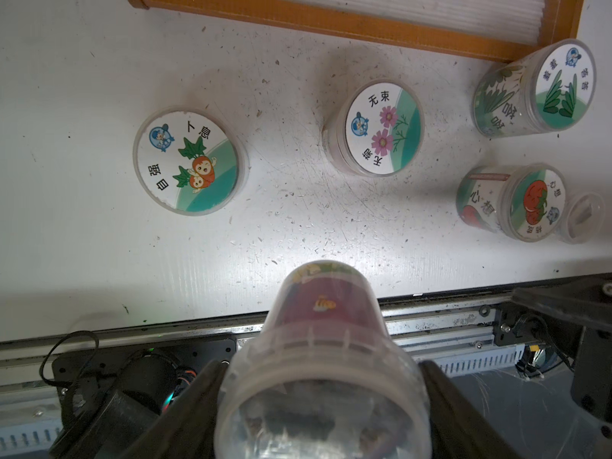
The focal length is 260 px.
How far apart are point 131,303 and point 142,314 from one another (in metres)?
0.017

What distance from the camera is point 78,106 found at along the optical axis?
10.77 inches

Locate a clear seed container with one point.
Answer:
[320, 318]

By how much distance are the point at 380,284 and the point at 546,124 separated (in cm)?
25.6

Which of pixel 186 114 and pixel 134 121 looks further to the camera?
pixel 134 121

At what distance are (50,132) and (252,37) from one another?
22.3cm

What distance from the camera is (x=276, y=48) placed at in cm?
28.5

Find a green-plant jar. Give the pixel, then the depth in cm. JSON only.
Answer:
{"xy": [532, 87], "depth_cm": 24.8}

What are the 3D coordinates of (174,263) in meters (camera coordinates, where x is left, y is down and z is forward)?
(0.156, 0.038, 0.318)

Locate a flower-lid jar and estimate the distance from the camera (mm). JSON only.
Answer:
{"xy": [382, 129], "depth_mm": 233}

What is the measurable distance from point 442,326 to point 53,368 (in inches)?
19.94

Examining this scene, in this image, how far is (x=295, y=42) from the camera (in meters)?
0.285

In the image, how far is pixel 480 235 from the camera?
1.209 feet

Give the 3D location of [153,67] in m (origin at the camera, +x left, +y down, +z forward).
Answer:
(0.156, -0.156, 0.274)

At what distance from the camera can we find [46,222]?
0.956 feet

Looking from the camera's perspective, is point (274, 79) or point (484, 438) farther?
point (274, 79)

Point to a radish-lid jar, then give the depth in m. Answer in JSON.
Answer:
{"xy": [189, 161], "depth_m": 0.218}

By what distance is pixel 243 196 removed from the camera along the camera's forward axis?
1.025ft

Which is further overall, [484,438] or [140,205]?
[140,205]

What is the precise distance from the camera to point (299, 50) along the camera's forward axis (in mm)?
288

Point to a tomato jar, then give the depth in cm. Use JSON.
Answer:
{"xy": [513, 203], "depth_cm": 26.6}

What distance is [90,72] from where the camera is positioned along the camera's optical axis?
0.269 meters
